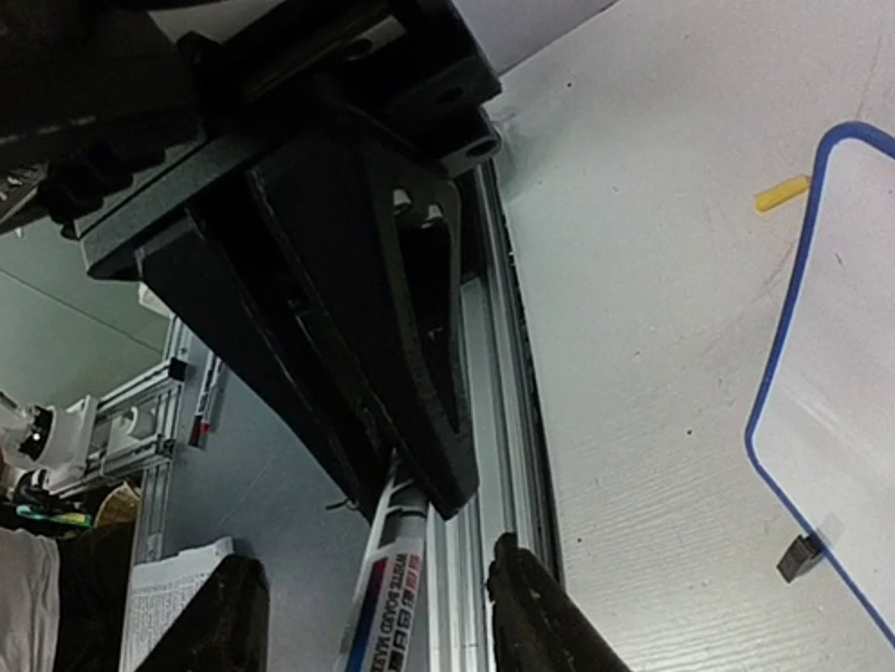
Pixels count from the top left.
Please find the distance between the yellow-capped marker and the gripper's fingertips. Measure in centimeters.
about 40.3 cm
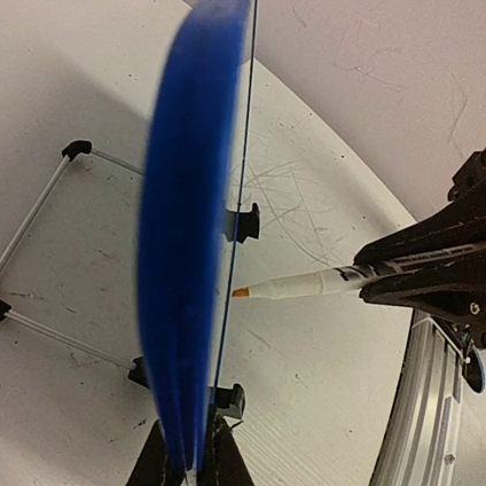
Please find the distance between the marker and the gripper's fingertips. Measure in centimeters.
about 8.6 cm
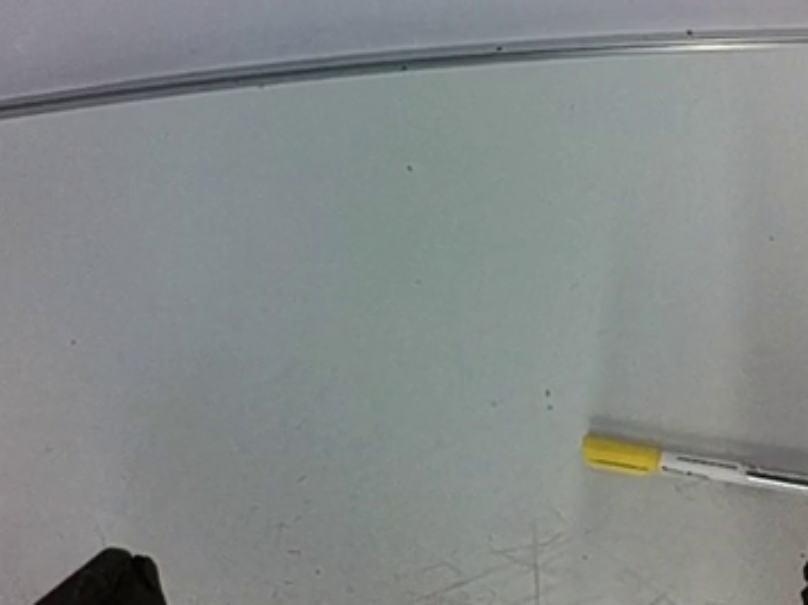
Please find the distance between the whiteboard at (290,342) and the gripper's fingertips. Measure in centimeters.
about 42.2 cm
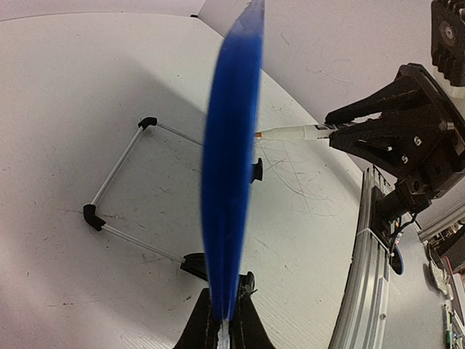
Please find the distance between the white marker and the gripper's fingertips. Measure in centimeters.
about 11.3 cm
